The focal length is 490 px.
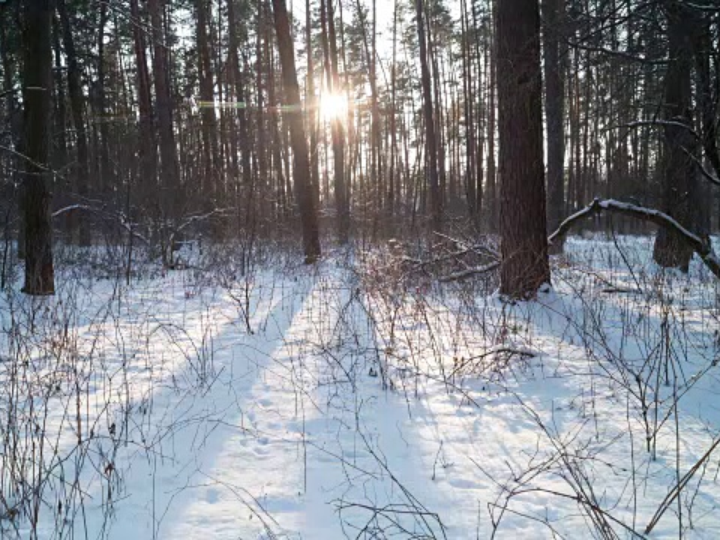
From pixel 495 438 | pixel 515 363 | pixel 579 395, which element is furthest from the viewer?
pixel 515 363

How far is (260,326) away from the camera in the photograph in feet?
15.7

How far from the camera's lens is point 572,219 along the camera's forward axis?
5341mm

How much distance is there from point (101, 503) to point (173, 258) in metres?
9.07

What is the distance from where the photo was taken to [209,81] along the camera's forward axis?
1633 centimetres

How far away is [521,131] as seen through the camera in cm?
533

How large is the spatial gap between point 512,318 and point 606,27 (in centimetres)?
306

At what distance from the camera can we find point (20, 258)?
9.60 m

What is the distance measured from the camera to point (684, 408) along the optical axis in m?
2.72

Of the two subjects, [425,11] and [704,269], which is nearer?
[704,269]

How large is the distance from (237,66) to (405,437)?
2038 cm

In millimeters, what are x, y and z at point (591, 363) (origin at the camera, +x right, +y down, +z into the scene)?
(1584, 645, 3451)

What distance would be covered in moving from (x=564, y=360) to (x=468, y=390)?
95 centimetres

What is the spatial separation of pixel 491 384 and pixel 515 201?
2.82 metres

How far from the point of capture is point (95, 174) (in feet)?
60.2

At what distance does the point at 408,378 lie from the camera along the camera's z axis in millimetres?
3275

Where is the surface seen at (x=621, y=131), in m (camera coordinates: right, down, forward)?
(3.30, -1.76, 6.39)

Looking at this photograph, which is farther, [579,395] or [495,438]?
[579,395]

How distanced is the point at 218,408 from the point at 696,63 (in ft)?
17.2

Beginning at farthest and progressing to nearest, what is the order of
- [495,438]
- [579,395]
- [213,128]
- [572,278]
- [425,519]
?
[213,128], [572,278], [579,395], [495,438], [425,519]

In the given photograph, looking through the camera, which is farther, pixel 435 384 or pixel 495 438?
pixel 435 384

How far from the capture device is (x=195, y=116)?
67.9ft

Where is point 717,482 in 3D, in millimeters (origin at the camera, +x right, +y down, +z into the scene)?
(1355, 808, 1940)
